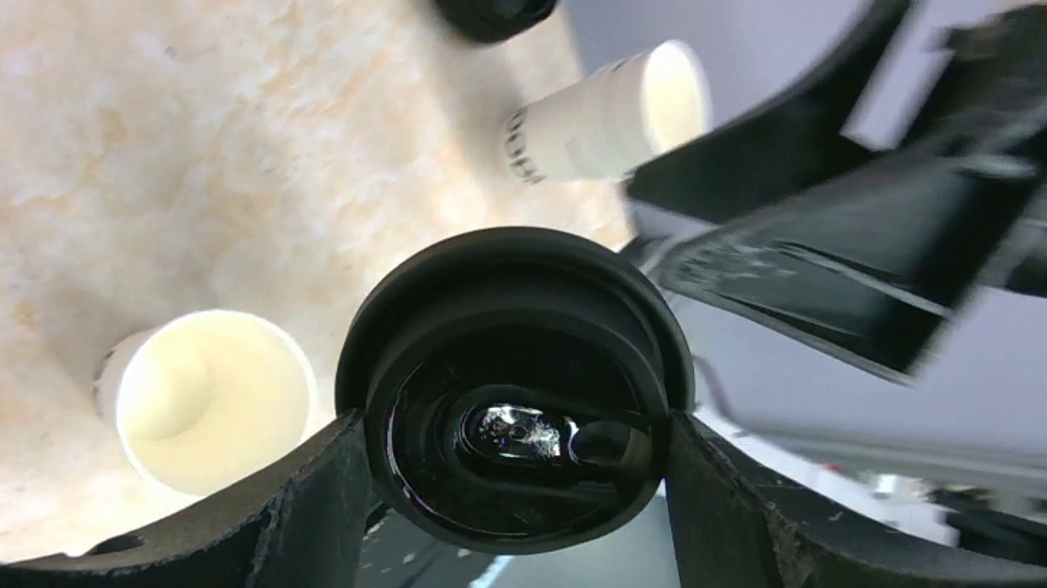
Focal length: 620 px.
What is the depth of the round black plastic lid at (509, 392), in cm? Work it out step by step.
Real size ≈ 7.9 cm
Edges: (450, 542), (572, 237)
Size in the image = √((572 − 450)² + (542 − 237)²) = 328 px
Depth = focal length × real size ÷ size in the image = 620 × 7.9 ÷ 328 = 14.9 cm
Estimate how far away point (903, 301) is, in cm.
18.0
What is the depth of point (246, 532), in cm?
7.8
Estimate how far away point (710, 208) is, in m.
0.26
